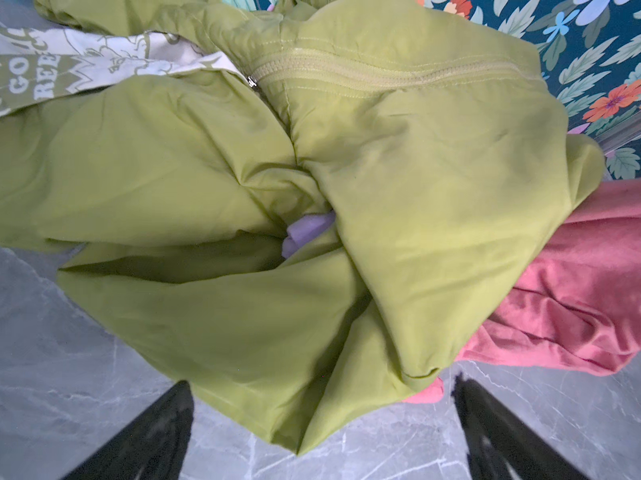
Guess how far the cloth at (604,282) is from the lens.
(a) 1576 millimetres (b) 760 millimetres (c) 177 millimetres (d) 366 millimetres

(c) 177 millimetres

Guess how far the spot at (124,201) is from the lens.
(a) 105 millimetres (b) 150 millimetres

(b) 150 millimetres

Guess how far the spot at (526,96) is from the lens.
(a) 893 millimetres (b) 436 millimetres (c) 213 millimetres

(c) 213 millimetres

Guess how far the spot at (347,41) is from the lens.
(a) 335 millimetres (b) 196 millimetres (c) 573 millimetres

(b) 196 millimetres

